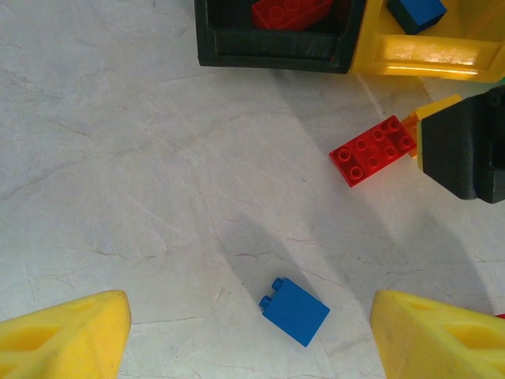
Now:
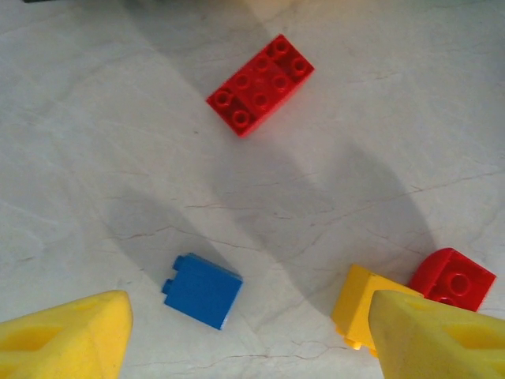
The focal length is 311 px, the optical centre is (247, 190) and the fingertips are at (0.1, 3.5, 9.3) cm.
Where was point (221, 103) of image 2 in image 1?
[343, 158]
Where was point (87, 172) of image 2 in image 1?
[211, 195]
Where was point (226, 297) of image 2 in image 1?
[315, 320]
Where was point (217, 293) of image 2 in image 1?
[308, 315]
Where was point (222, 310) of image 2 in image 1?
[311, 331]
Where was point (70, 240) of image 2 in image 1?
[188, 248]
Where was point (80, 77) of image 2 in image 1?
[219, 122]
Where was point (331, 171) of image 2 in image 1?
[409, 231]
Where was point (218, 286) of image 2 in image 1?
[309, 309]
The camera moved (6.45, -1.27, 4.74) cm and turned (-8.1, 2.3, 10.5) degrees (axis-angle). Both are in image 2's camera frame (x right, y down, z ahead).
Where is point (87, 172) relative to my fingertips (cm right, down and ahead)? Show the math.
Same point in image 1: (211, 195)
Lens distortion: small
Corrected for the turn = (211, 195) rotated by (8.1, -2.3, -10.5) degrees = (196, 159)
Shift in x = 196 - 87 = 109 px
Pixels from centre = 196 - 247 = -51 px
Depth = (focal length * move right - pixels from centre * move ahead) / shift = (311 * 6.45 - (-51) * 4.74) / 109 = (2005.95 - (-241.74)) / 109 = 2247.69 / 109 = 20.6 cm
Right of the camera ≈ -10.8 cm
Down from the camera ≈ -1.2 cm
Offset = (right, down, depth) - fingertips = (-10.8, -1.2, 20.6) - (0.1, 3.5, 9.3) = (-10.9, -4.7, 11.3) cm
Between the fingers? no
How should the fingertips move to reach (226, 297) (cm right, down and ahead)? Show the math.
Same point in image 1: (315, 320)
Lens distortion: small
Corrected for the turn = (315, 320) rotated by (8.1, -2.3, -10.5) degrees = (317, 258)
Shift in x = 317 - 226 = 91 px
Pixels from centre = 317 - 247 = 70 px
Depth = (focal length * move right - pixels from centre * move ahead) / shift = (311 * 6.45 - 70 * 4.74) / 91 = (2005.95 - 331.8) / 91 = 1674.15 / 91 = 18.4 cm
Right of the camera = (x - centre x) * depth / focal length = (226 - 247) * 18.4 / 311 = -1.2 cm
Down from the camera = (y - centre y) * depth / focal length = (297 - 190) * 18.4 / 311 = 6.3 cm
Offset = (right, down, depth) - fingertips = (-1.2, 6.3, 18.4) - (0.1, 3.5, 9.3) = (-1.3, 2.8, 9.1) cm
Between the fingers? no
